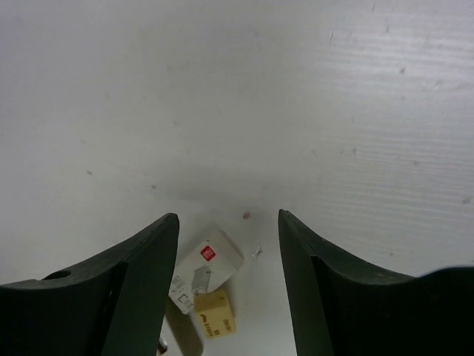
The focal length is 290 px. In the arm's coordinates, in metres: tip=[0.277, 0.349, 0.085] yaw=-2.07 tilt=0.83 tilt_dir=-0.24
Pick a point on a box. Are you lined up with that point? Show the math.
Box: pixel (215, 255)
Going straight down, the gripper lands at: (250, 203)
Gap right in the picture ≈ -0.021 m
Gap up in the picture ≈ -0.033 m
Picture right, in the arm's axes = (cos(yaw), sin(yaw)) = (cos(-2.07), sin(-2.07)) = (-0.479, -0.878)
Picture up, in the arm's axes = (-sin(yaw), cos(yaw)) = (0.878, -0.479)
Move = gap right × picture right + gap up × picture up = -0.021 × (-0.479, -0.878) + (-0.033) × (0.878, -0.479) = (-0.019, 0.034) m
New position = tip + move = (0.277, 0.349) + (-0.019, 0.034) = (0.258, 0.383) m
Distance to move = √((-0.019)² + 0.034²) = 0.039 m
Lined up (within 0.02 m)? 0.039 ≥ 0.02, so no
